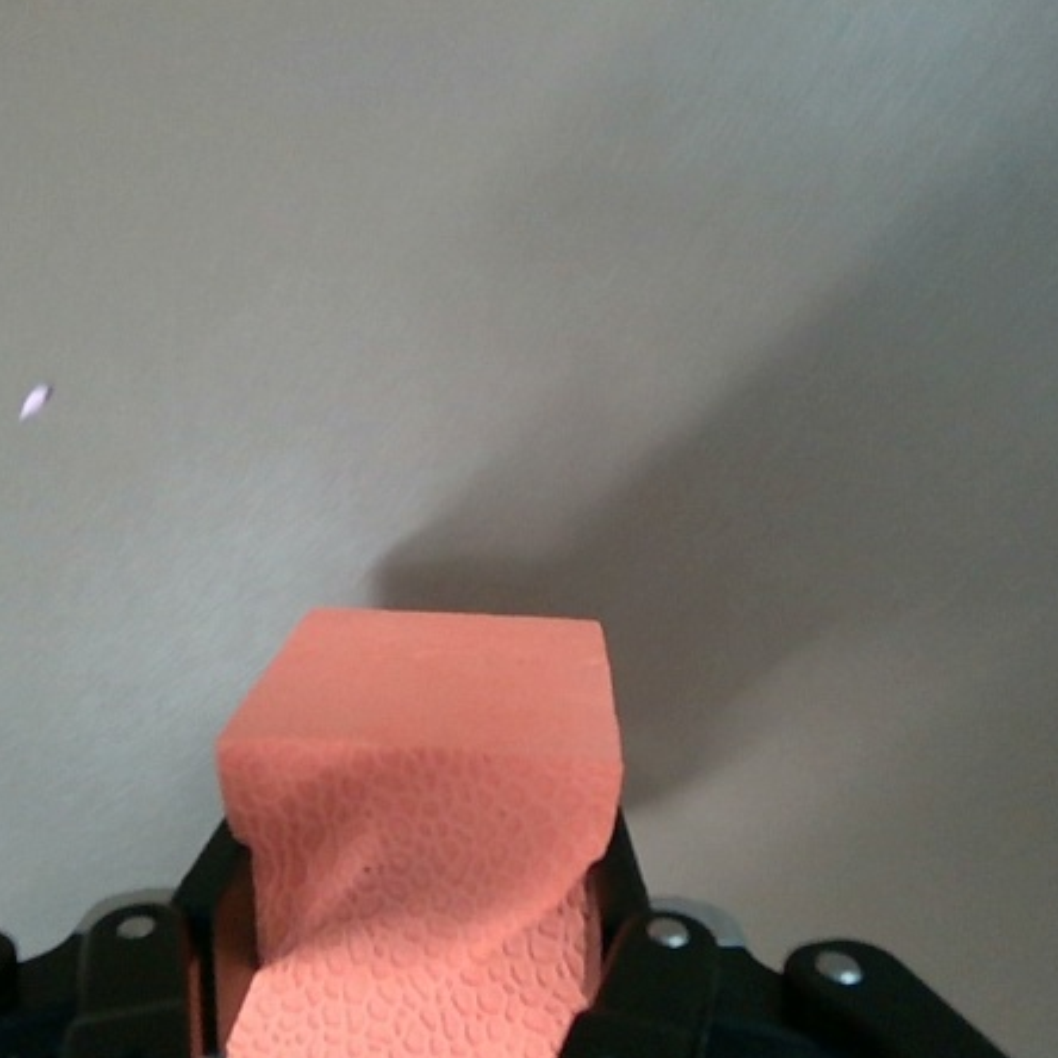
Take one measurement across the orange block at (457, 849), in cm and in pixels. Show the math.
Real size ≈ 5.2 cm
Edge pixels: (251, 849), (604, 849)
Apparent size = 604 − 251 = 353 px
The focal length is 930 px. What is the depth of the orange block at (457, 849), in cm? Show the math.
Depth = focal length × real size ÷ apparent size = 930 × 5.2 ÷ 353 = 13.7 cm
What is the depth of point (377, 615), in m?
0.18
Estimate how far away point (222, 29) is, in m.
0.20
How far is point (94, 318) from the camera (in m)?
0.21
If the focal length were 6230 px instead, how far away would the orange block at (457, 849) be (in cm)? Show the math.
Depth = focal length × real size ÷ apparent size = 6230 × 5.2 ÷ 353 = 91.8 cm
